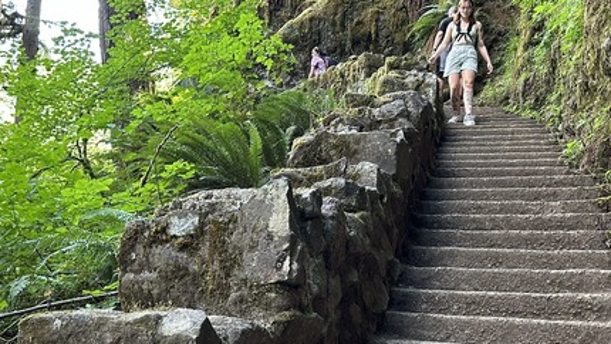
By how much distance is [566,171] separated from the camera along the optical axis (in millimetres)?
6683

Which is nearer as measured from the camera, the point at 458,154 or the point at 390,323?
the point at 390,323

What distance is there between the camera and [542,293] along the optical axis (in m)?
4.45

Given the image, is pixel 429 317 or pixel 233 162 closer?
pixel 429 317

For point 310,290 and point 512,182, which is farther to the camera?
point 512,182

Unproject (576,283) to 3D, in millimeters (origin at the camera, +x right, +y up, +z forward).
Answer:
(1954, -810, 4547)

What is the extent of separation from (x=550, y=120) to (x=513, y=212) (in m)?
3.22

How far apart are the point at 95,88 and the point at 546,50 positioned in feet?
20.6

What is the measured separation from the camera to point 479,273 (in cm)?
486

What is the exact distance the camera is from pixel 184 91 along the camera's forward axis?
21.1ft

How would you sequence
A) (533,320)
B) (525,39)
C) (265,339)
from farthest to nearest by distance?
(525,39), (533,320), (265,339)

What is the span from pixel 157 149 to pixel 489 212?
10.5ft

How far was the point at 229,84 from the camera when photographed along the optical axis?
24.5 feet

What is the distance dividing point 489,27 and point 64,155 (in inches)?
437

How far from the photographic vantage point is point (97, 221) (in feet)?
14.4

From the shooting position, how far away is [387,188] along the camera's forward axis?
5.11 m

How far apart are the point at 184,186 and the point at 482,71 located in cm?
937

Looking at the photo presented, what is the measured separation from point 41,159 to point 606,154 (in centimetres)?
495

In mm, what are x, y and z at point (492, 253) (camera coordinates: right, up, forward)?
(1514, -667, 5109)

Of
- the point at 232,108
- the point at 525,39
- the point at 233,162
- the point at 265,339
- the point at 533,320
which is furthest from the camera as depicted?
the point at 525,39

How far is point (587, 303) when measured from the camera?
166 inches

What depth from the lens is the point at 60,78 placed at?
20.2ft

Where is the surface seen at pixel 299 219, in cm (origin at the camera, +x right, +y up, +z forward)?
(-4, -26, 338)
